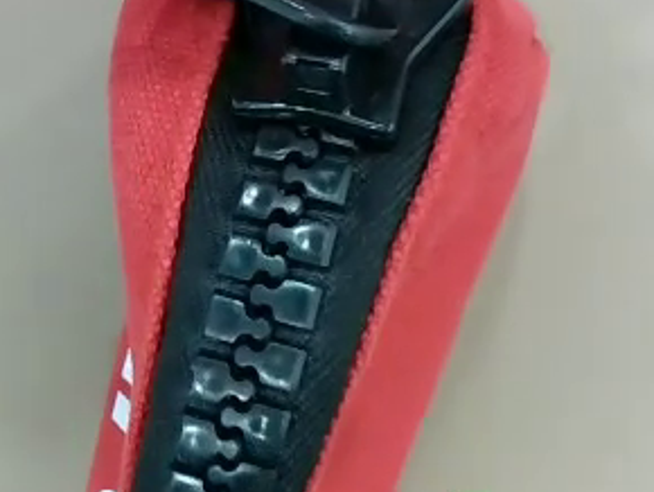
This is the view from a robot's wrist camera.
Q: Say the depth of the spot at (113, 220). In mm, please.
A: 200
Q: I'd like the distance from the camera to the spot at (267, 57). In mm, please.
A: 100
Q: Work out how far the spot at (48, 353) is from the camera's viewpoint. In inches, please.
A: 8.2
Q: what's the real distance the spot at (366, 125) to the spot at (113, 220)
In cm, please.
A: 11.6
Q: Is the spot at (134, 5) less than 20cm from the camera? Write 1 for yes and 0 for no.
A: 1
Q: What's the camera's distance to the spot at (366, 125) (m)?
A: 0.100
